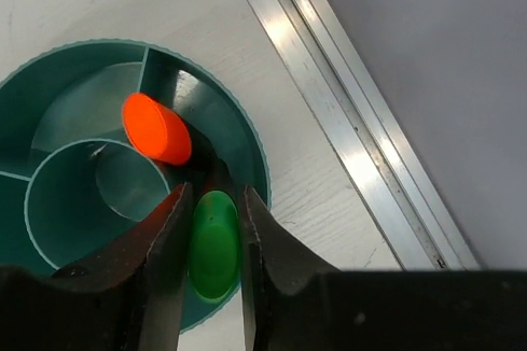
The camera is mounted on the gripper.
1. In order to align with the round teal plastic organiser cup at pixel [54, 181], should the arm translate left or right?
Left.
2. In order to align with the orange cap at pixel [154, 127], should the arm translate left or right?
Left.
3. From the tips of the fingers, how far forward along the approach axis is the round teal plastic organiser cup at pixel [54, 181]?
29 millimetres from the fingertips.
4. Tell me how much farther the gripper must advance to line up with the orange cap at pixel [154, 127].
Approx. 31 millimetres.
